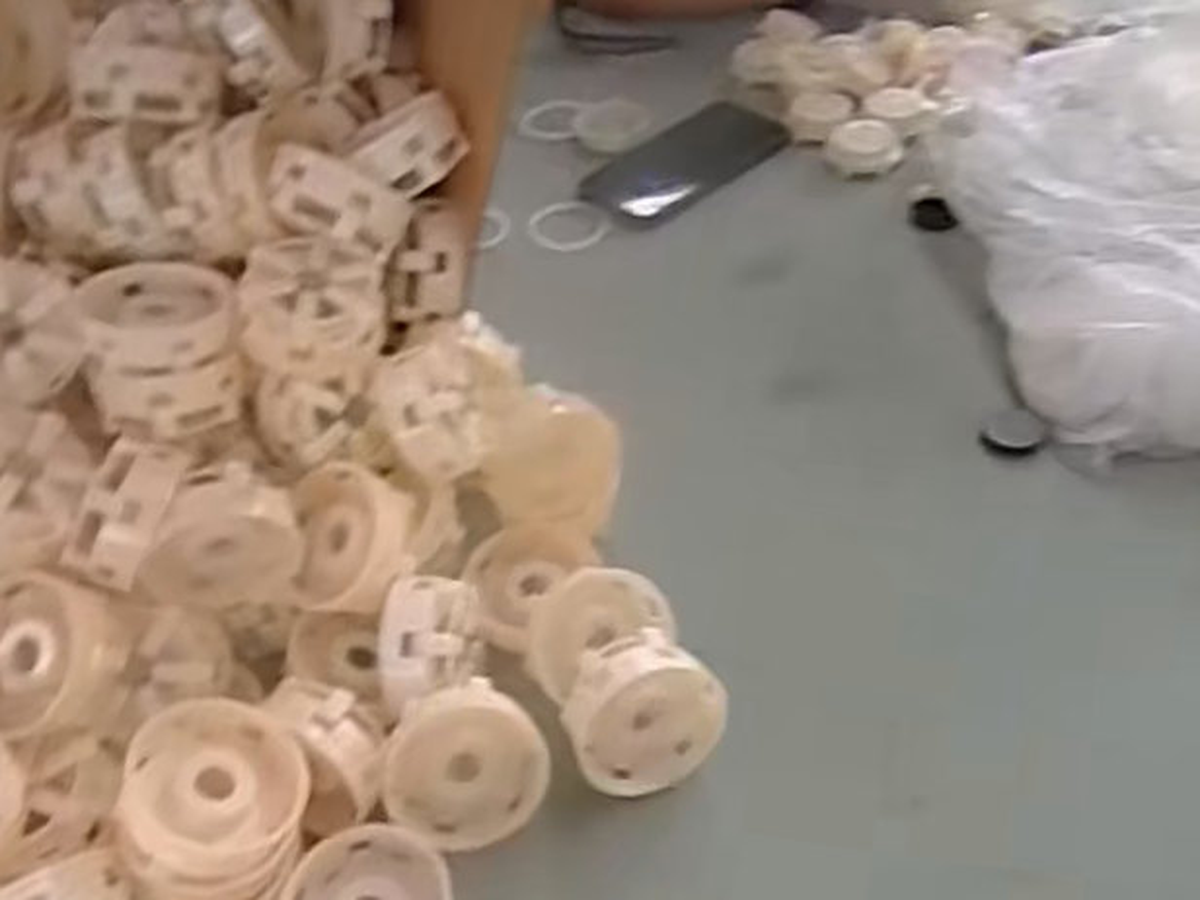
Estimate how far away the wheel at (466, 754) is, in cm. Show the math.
Edge pixels: (471, 678), (471, 850)
True size across the view ≈ 7.2 cm
Size in the image = 850 − 678 = 172 px
Focal length ≈ 1170 px
Depth = focal length × true size / size in the image = 1170 × 7.2 / 172 = 49.0 cm
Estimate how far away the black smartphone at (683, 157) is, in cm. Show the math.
Edge pixels: (605, 211), (763, 114)
True size across the view ≈ 14.3 cm
Size in the image = √((763 − 605)² + (211 − 114)²) = 185 px
Depth = focal length × true size / size in the image = 1170 × 14.3 / 185 = 90.4 cm
